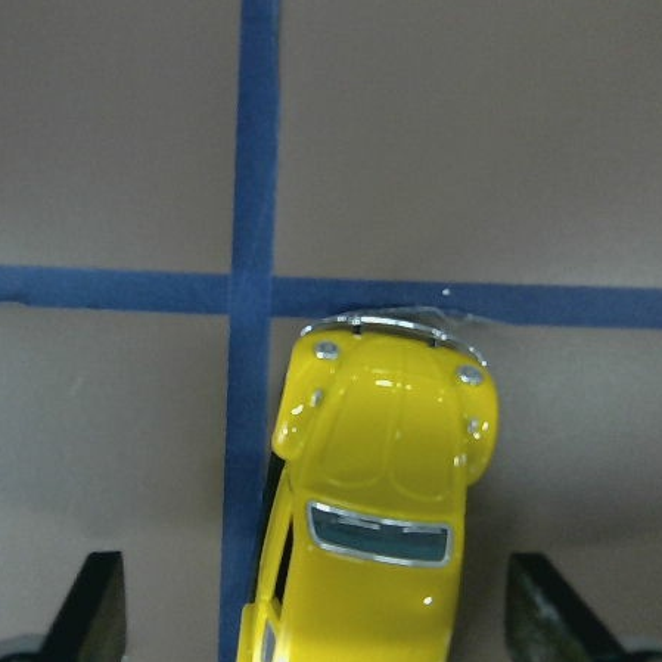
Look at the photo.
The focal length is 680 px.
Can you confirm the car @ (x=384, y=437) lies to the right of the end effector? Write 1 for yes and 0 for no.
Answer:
1
